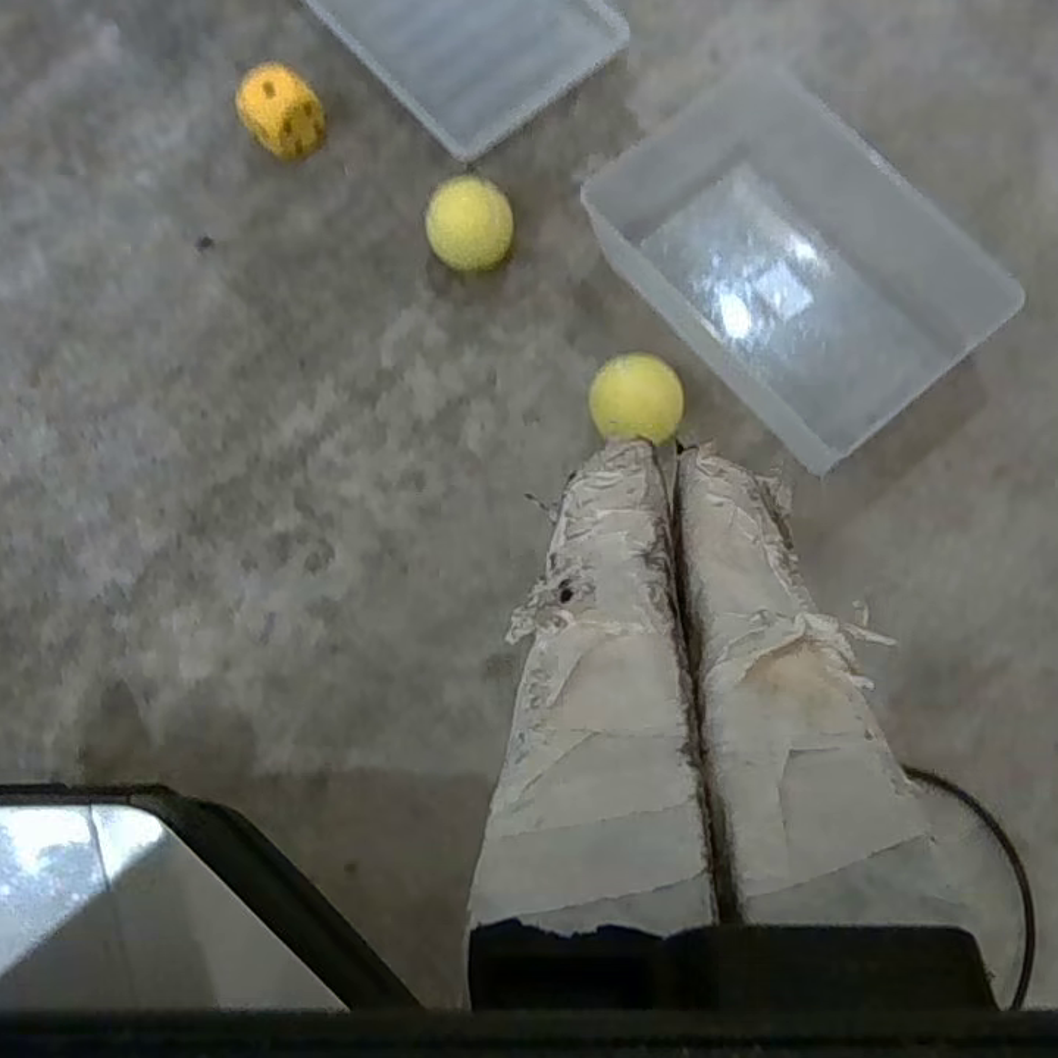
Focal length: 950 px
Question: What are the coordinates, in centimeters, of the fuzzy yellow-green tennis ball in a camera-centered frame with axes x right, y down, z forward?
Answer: (-8.8, -23.3, 69.3)

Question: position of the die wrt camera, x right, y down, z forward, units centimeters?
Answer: (-24.2, -33.3, 73.6)

